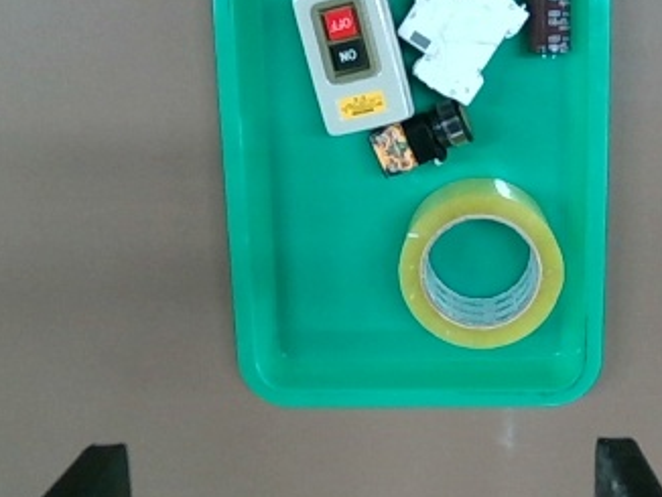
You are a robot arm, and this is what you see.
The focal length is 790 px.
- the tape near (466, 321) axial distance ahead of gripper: 0.378 m
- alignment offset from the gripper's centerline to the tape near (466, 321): Right: 0.044 m, down: 0.084 m
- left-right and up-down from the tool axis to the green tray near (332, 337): Left: 0.055 m, down: 0.111 m
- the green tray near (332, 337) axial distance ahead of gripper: 0.425 m
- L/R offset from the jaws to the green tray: Left: 0.055 m
